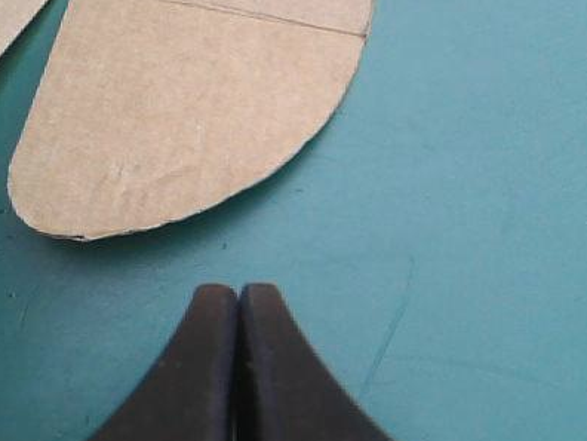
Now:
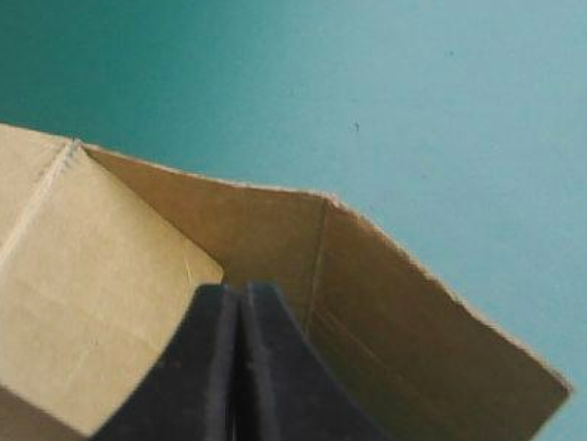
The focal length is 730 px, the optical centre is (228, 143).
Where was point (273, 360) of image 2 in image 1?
on the gripper
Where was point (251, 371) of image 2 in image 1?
on the gripper
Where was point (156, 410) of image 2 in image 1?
on the gripper
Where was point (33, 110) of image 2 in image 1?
out of view
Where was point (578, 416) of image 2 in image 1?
out of view
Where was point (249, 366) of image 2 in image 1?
on the gripper
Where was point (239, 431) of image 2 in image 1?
on the gripper
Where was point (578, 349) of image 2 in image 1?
out of view
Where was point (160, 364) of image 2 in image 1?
on the gripper
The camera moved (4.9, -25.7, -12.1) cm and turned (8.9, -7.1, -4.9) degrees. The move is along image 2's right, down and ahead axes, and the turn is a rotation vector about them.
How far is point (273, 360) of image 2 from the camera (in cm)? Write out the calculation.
Same point in image 1: it moves with the camera, so can't triangulate
Estimated depth ~ 9.2 cm
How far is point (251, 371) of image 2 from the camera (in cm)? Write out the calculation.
Same point in image 1: it moves with the camera, so can't triangulate
Estimated depth ~ 9.2 cm
